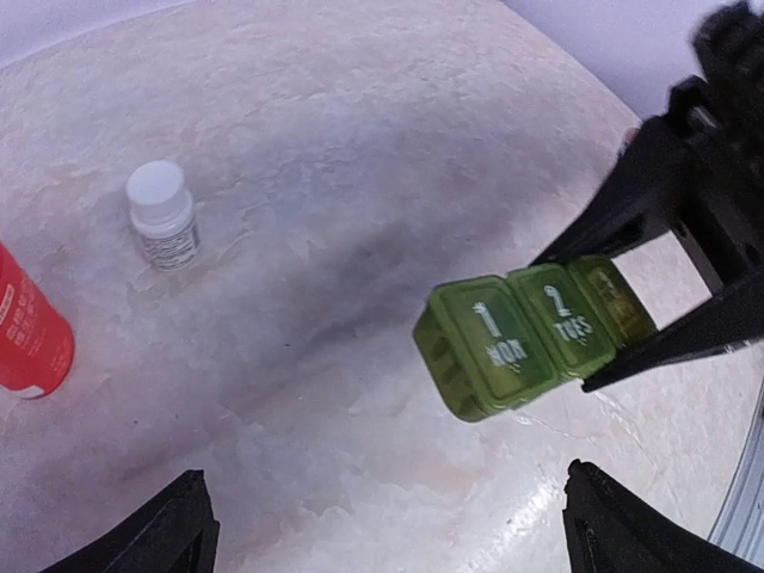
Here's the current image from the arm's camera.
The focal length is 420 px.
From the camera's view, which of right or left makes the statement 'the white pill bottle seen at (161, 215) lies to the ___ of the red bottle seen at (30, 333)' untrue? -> Left
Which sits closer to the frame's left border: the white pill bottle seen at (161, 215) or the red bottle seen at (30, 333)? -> The red bottle
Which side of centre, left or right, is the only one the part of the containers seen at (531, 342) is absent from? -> Left
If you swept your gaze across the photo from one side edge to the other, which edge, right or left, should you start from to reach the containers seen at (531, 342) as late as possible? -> Left
